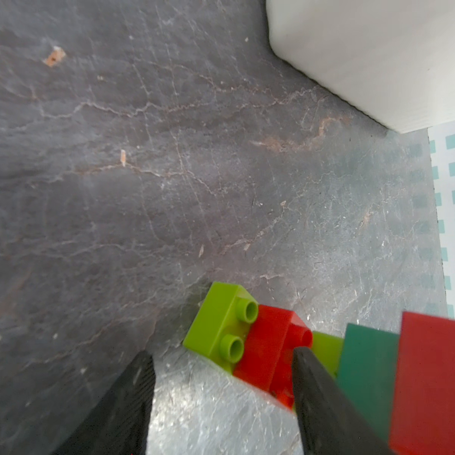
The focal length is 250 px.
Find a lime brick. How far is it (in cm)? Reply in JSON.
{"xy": [226, 316], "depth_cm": 11.0}
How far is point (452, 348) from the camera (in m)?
0.062
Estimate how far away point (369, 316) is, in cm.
25.9
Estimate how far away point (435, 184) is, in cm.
59.9
